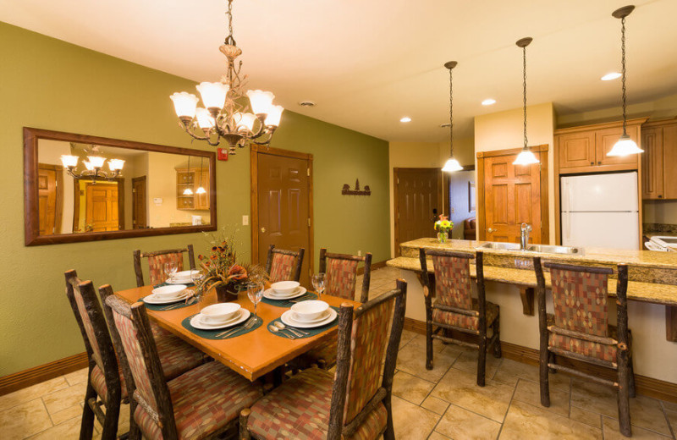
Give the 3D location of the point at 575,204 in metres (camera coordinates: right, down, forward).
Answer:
(3.12, -0.21, 3.93)

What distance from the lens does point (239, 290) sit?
73.3 inches

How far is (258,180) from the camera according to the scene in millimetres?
3855

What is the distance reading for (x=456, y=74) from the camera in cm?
318

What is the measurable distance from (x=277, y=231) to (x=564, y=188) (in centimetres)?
392

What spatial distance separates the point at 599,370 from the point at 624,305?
89 centimetres

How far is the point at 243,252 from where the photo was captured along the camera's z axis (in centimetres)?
368

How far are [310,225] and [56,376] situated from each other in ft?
10.2

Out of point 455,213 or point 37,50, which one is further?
point 455,213

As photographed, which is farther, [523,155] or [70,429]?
[523,155]

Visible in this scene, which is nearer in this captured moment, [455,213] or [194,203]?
[194,203]

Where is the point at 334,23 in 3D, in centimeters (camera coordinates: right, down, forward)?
(-3, -148, 224)

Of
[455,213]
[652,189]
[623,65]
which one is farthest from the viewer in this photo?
[455,213]

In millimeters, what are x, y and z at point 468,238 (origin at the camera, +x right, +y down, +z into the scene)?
(3440, 482, 7875)

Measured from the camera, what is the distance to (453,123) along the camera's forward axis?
5105 millimetres

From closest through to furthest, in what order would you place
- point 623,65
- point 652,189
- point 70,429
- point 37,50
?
point 70,429, point 37,50, point 623,65, point 652,189

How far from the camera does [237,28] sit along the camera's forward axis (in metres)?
2.28

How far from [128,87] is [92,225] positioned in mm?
1311

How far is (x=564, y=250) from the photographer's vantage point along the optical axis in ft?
9.20

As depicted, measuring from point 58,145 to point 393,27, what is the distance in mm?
2848

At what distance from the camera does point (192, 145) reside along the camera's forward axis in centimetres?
321

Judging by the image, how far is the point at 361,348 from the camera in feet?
3.58

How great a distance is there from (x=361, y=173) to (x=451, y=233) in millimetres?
3059
